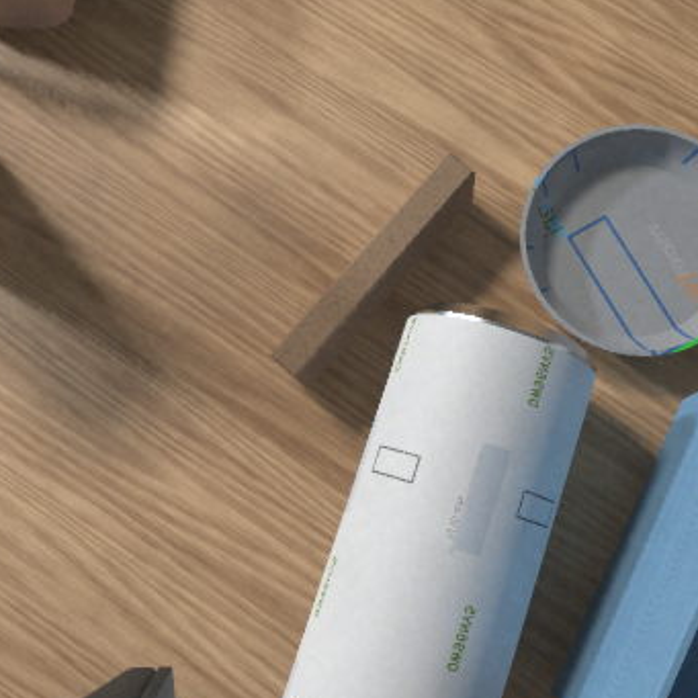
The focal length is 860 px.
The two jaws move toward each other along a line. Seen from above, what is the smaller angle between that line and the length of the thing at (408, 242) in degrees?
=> 49
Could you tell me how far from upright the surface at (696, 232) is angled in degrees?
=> 90
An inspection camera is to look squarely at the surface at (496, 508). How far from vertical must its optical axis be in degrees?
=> 23
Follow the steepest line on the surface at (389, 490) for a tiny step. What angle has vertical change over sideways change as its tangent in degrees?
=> 36
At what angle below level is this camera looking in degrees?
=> 77
